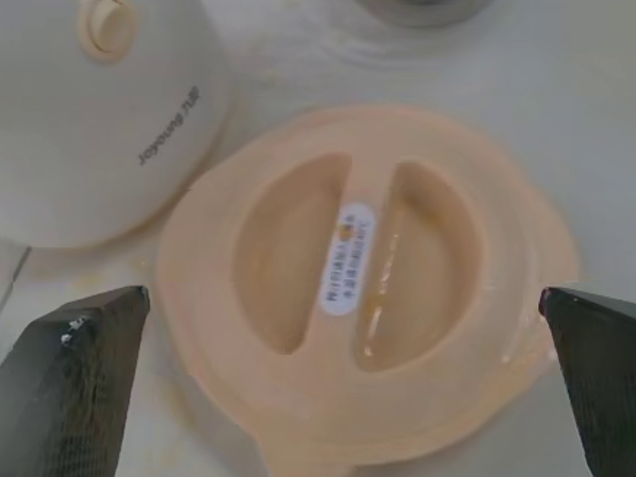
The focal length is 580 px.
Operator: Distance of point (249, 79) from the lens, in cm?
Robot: 25.8 centimetres
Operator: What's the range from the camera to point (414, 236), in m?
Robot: 0.195 metres
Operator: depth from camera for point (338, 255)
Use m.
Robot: 0.180 metres
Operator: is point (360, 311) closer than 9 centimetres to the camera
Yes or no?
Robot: no
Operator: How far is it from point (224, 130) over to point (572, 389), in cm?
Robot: 18.7 centimetres
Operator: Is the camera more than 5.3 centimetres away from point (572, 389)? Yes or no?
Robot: yes
